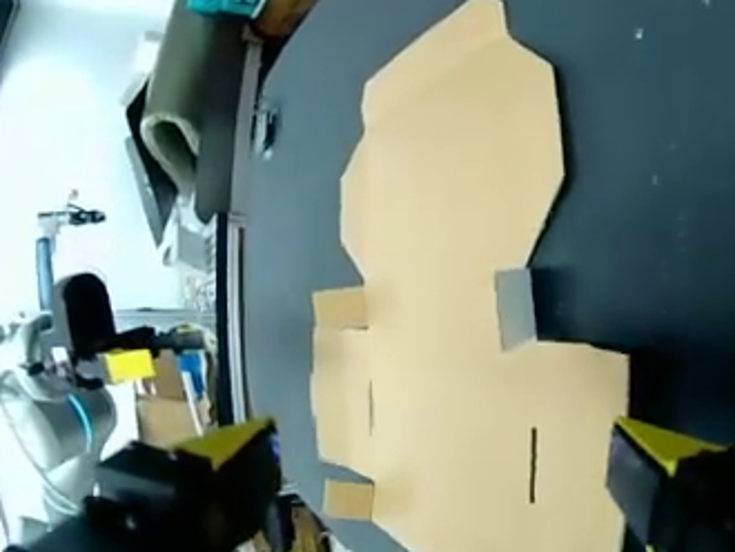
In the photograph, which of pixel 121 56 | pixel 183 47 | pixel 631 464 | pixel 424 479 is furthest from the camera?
pixel 121 56

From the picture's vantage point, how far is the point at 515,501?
0.774 ft

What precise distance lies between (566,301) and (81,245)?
3.34 meters

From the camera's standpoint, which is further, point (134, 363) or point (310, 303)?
point (310, 303)

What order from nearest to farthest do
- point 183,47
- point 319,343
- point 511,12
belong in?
point 511,12
point 319,343
point 183,47

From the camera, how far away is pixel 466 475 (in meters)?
0.28

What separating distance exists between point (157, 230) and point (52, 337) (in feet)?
9.12

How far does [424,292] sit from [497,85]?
0.15m

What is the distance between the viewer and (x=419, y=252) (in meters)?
0.33

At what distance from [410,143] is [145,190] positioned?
2992 millimetres

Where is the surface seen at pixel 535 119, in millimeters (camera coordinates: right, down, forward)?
(87, -83, 225)

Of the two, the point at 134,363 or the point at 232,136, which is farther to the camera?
the point at 232,136

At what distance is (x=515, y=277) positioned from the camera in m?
0.22

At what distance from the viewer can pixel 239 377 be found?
1464 millimetres

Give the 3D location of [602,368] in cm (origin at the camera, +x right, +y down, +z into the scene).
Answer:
(10.4, 4.3, 18.8)

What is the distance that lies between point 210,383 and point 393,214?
1.33 meters

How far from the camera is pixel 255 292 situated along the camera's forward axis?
31.77 inches

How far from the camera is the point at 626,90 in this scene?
17.5 centimetres

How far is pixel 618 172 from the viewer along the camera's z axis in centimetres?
18.3

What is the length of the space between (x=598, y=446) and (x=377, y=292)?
0.23m

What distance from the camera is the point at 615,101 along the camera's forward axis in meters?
0.18

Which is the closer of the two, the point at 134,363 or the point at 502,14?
the point at 502,14

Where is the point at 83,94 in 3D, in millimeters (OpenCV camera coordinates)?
(-2148, -1261, 2793)
